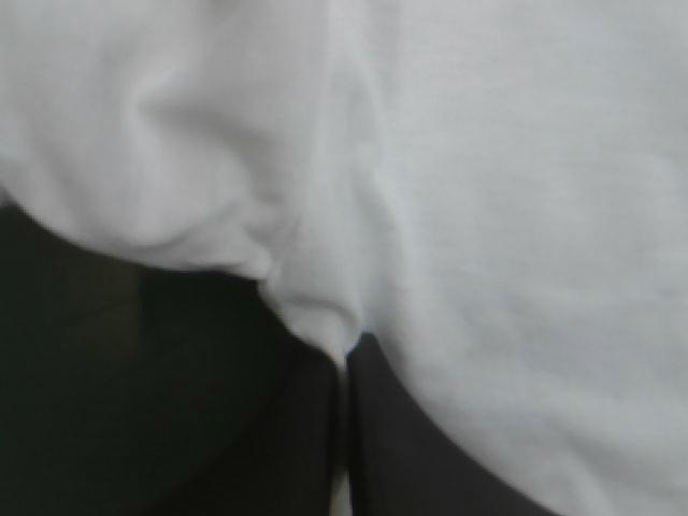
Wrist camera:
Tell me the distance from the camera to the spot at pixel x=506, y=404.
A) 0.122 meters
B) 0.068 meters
A

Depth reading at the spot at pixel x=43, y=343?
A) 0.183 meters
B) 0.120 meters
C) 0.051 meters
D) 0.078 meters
B

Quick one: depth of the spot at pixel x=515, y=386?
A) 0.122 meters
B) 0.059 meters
A

